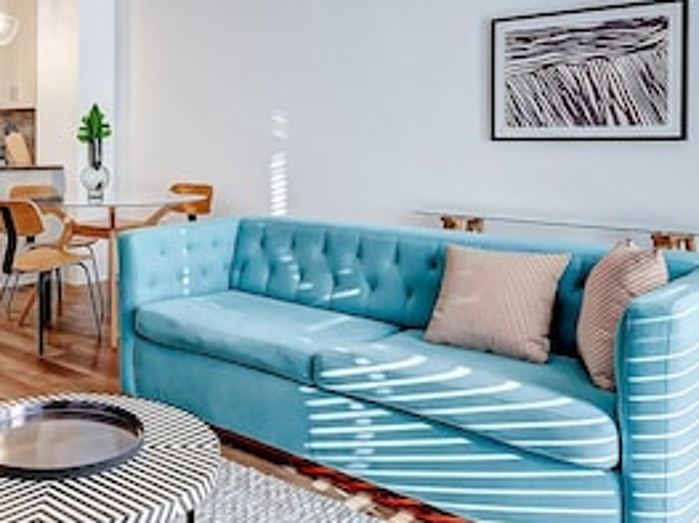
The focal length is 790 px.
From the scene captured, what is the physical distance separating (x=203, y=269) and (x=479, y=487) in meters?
1.55

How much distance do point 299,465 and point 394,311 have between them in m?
0.70

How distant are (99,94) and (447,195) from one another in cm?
285

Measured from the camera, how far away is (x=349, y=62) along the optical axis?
15.5ft

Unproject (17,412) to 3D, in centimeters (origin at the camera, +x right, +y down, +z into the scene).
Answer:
(-84, 39, 192)

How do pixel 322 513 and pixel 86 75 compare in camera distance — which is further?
pixel 86 75

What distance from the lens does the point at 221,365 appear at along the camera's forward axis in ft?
9.68

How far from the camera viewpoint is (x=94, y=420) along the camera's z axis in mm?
1964

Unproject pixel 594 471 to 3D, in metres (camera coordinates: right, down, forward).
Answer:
(0.59, 0.52, 2.29)

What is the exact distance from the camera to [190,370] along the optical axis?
9.97 feet

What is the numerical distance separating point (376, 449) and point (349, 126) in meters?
2.55

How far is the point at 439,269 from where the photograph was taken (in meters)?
3.15

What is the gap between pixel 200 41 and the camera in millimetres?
5366

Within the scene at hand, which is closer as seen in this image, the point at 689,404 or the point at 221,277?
the point at 689,404

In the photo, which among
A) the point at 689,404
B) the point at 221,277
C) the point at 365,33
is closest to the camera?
the point at 689,404

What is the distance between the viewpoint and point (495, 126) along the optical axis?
4294 millimetres

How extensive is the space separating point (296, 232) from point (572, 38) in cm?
167

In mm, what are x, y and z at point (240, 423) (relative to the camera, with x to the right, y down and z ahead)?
(-407, 579, 2924)

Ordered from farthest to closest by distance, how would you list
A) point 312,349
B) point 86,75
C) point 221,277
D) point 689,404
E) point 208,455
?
point 86,75
point 221,277
point 312,349
point 689,404
point 208,455

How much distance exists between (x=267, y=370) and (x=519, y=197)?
6.46 ft

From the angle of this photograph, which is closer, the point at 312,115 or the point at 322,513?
the point at 322,513

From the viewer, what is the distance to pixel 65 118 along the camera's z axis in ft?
18.7

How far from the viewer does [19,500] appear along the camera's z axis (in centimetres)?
152
